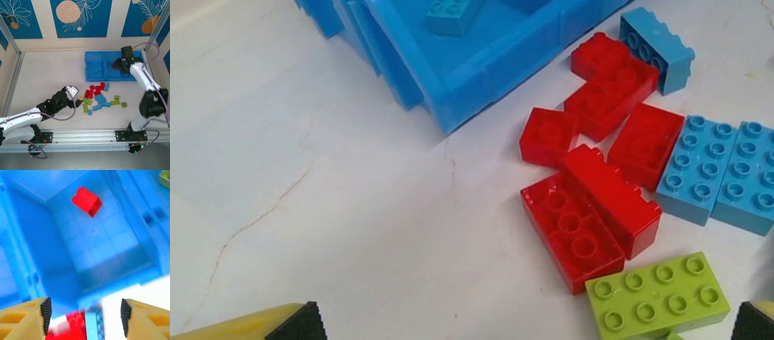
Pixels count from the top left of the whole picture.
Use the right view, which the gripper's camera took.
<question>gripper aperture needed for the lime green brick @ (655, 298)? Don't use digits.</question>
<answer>three centimetres</answer>
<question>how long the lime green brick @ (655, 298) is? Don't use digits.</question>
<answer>six centimetres</answer>
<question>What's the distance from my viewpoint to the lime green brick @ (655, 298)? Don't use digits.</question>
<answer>twenty-two centimetres</answer>
